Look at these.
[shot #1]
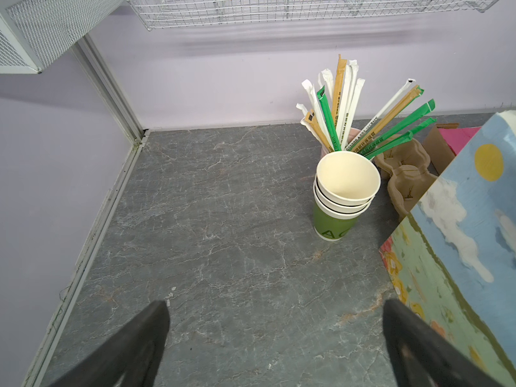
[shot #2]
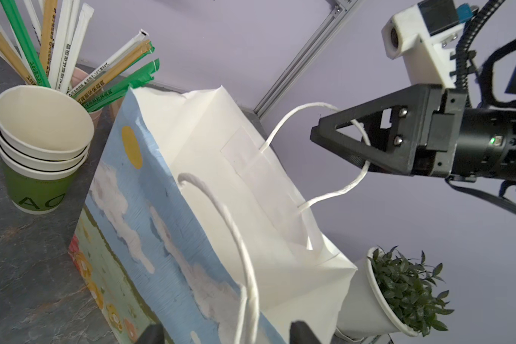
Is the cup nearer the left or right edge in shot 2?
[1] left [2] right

1

